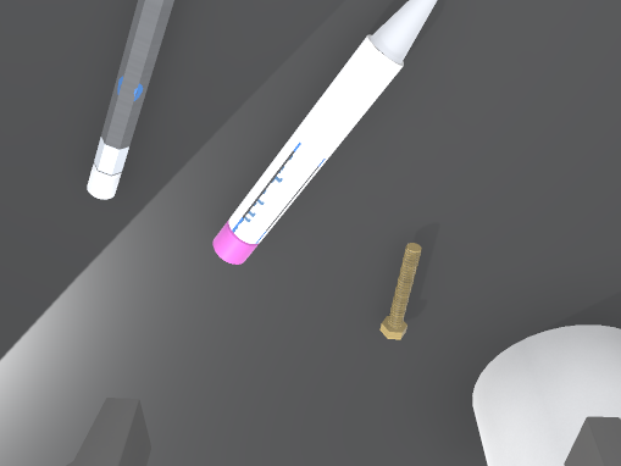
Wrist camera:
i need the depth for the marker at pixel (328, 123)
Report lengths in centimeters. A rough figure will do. 19
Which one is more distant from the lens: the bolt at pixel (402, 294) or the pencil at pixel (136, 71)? bolt
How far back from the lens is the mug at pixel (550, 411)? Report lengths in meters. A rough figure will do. 0.23
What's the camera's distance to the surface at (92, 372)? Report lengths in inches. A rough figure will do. 11
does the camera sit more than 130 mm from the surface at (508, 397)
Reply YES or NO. YES.
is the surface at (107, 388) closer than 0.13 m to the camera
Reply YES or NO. NO.
